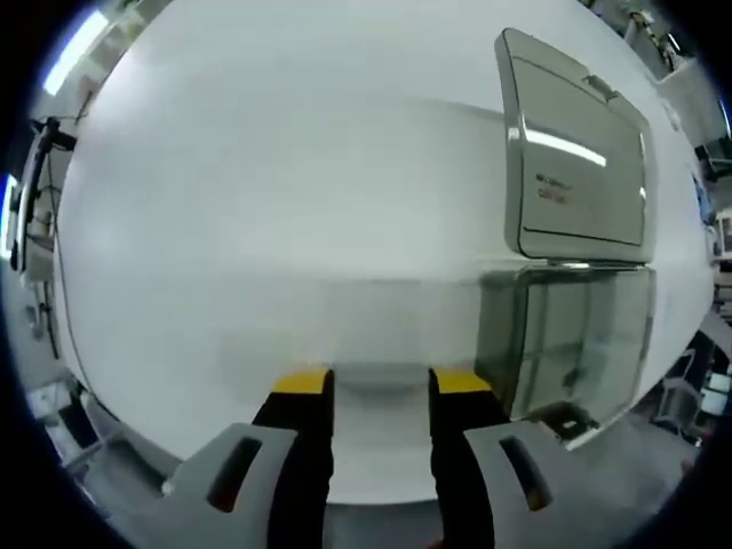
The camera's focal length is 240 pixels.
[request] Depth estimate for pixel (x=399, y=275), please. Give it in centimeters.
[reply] 13.2 centimeters
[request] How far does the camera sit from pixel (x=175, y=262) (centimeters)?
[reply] 12.7 centimeters
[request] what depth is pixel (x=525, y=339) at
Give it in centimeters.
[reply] 13.3 centimeters
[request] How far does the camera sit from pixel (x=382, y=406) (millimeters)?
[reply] 130 millimeters
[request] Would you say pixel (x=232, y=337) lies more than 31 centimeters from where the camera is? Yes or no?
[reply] no
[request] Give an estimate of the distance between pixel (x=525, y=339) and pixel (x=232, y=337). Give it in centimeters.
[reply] 18.7 centimeters
